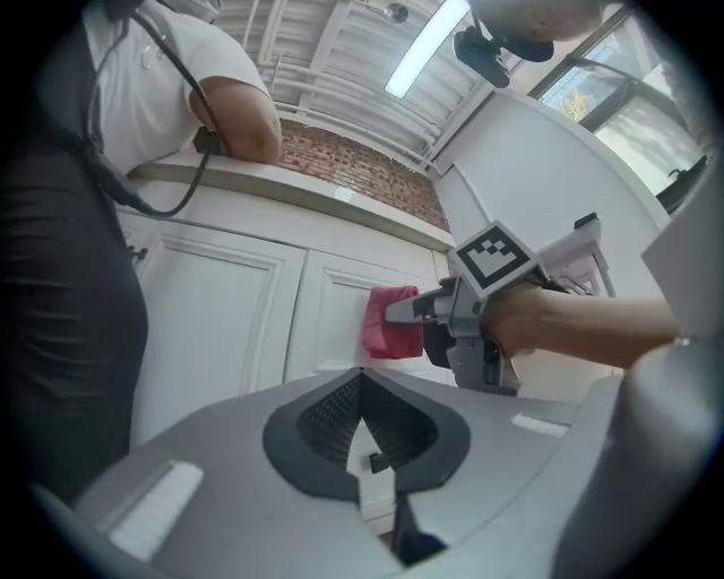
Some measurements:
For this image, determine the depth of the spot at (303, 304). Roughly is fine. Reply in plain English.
The depth is 0.24 meters.
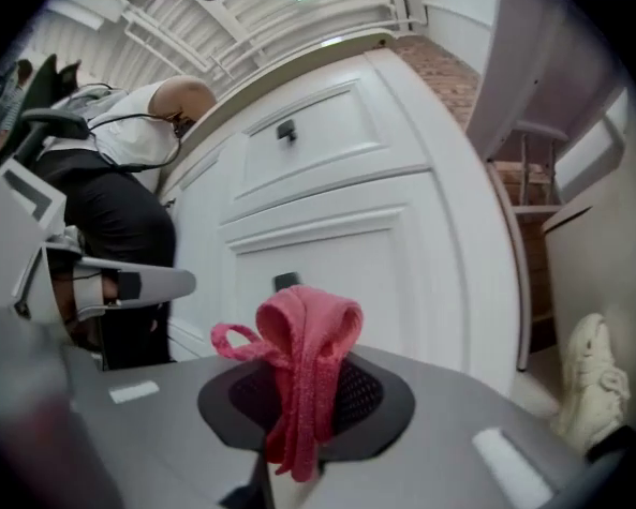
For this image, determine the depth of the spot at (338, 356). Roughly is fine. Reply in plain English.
The depth is 0.07 meters.
